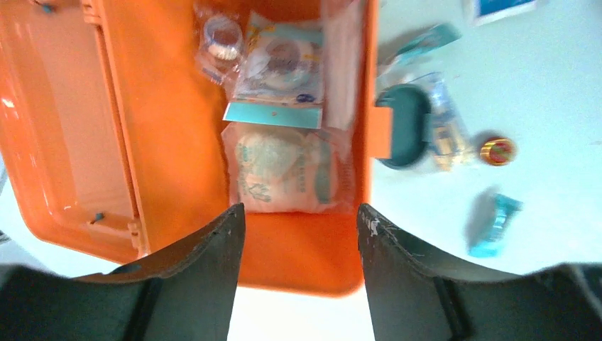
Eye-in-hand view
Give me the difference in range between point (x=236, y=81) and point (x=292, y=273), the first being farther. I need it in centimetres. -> 4.0 cm.
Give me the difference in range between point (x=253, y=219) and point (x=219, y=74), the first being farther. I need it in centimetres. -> 4.6 cm.
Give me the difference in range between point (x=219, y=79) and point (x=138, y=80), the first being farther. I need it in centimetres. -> 5.3 cm.
